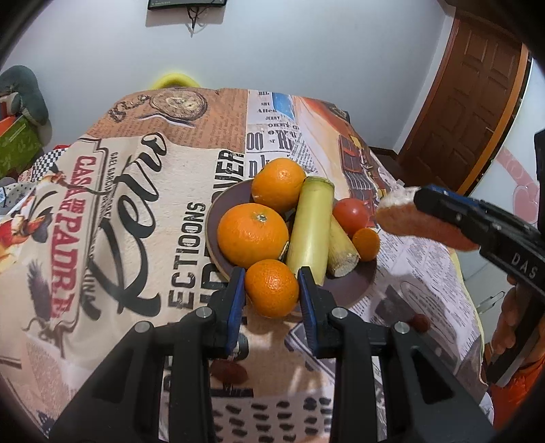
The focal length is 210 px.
Q1. Need the farther of the large orange at column 252, row 234 and the red tomato from the camera. Return JSON.
A1. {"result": "red tomato"}

Q2. the small orange at column 271, row 286 broader than 3.8 cm
Return JSON.
A2. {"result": false}

Q3. Can you tell how far the dark plate is from the camera, in cm? Return JSON.
A3. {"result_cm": 19.3}

Q4. How far is it from the small orange at column 271, row 286 over to the dark plate at column 349, row 288, in cm? Return JSON.
A4. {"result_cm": 12.4}

